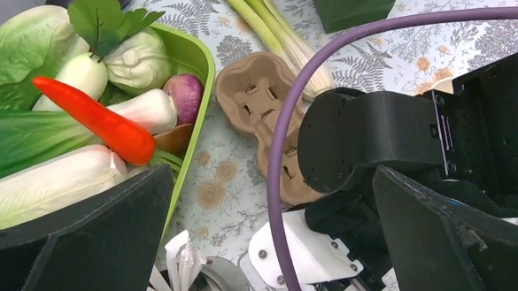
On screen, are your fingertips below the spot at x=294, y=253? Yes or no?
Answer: No.
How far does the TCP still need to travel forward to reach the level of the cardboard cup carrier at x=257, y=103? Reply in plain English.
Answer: Approx. 26.0 centimetres.
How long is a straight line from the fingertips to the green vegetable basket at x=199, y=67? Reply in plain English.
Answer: Around 40.9 centimetres, I'd say.
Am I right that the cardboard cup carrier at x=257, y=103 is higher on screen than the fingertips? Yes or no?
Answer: Yes.
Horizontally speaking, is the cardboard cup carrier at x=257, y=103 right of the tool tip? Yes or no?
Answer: no
